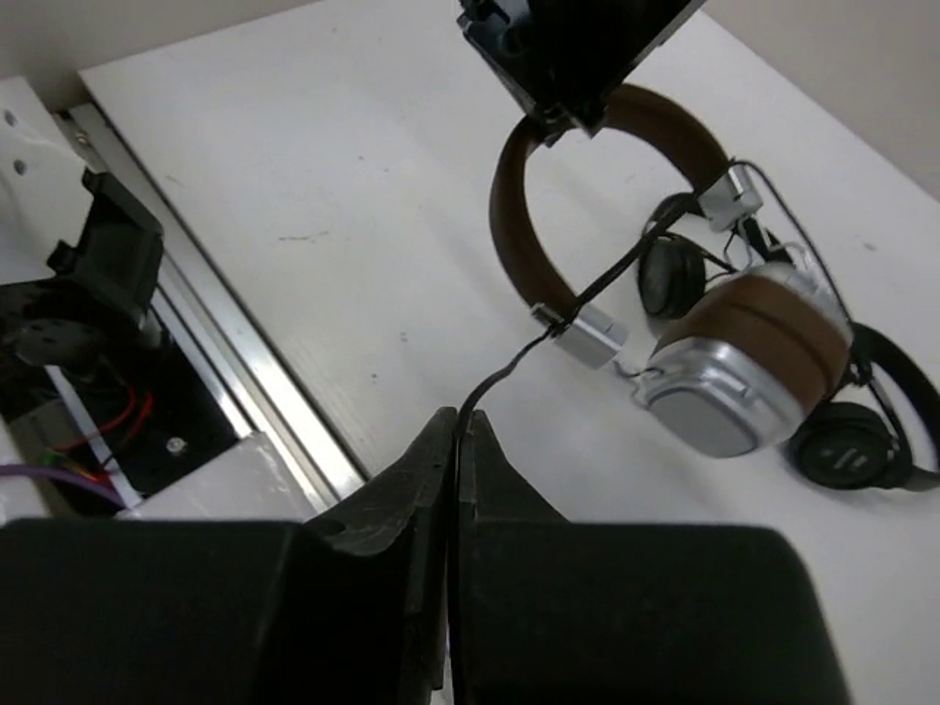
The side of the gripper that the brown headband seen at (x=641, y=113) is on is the right.
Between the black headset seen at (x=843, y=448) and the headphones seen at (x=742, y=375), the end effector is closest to the headphones.
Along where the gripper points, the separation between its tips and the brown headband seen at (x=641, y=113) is 21.5 centimetres.
